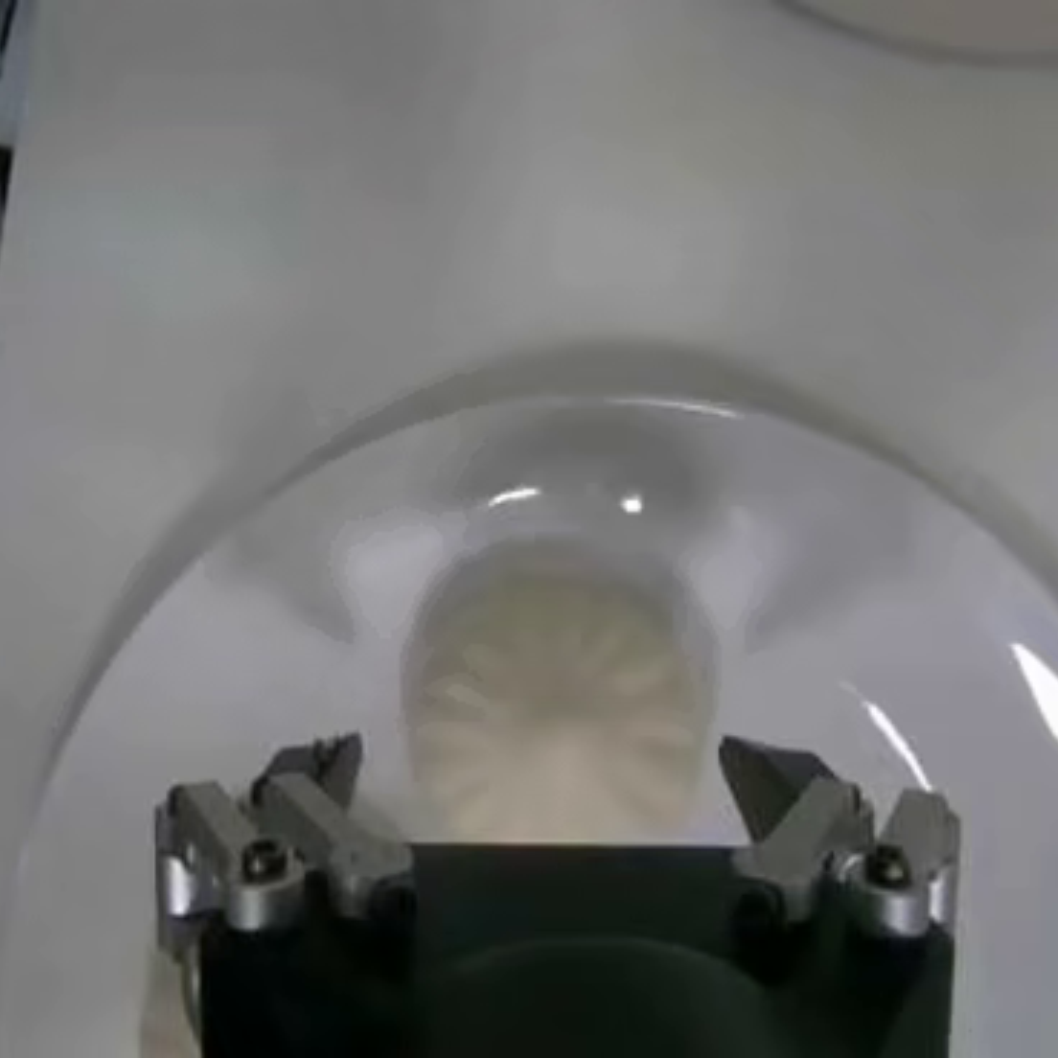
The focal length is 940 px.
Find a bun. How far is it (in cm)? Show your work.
Position in the image: (562, 697)
Opposite edges: (409, 707), (708, 707)
Span in the image = 708 - 409 = 299 px
Real span ≈ 8.6 cm
Depth = focal length · real span / span in the image = 940 · 8.6 / 299 = 27.0 cm
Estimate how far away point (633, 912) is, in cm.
14.8
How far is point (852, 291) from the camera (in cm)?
29.4
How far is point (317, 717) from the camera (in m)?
0.266
